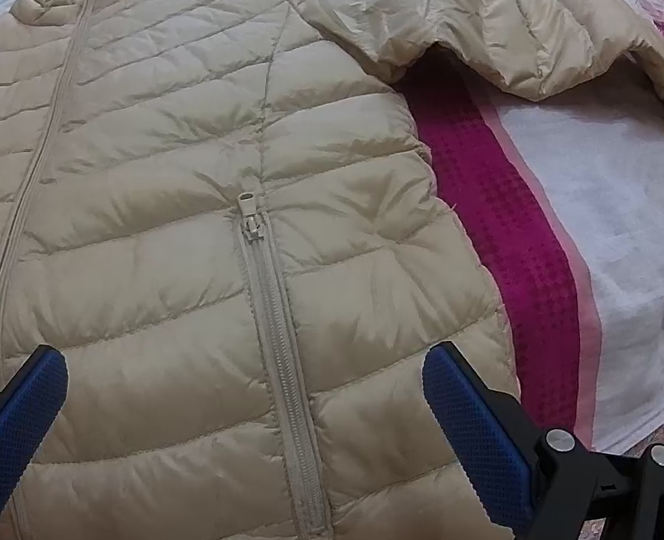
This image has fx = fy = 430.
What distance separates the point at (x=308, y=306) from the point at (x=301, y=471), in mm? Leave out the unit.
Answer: 63
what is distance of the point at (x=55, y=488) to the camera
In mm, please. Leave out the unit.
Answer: 130
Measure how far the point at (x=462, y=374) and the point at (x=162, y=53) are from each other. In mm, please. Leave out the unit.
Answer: 256
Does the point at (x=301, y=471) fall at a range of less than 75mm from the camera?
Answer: nope
